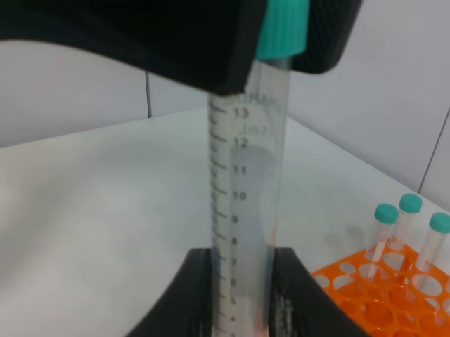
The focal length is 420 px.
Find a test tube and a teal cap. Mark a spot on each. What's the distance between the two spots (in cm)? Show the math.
Test tube: pixel (439, 222), depth ≈ 40.9 cm
Teal cap: pixel (387, 212), depth ≈ 41.8 cm
Gap in the image plane ≈ 4.7 cm
Depth gap = 41.8 - 40.9 = 0.9 cm
Straight-line distance = √(gap in the image plane² + depth gap²) = √(4.7² + 0.9²) = 4.8 cm
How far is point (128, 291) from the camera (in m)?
0.460
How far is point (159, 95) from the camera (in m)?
0.799
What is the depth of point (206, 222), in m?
0.566
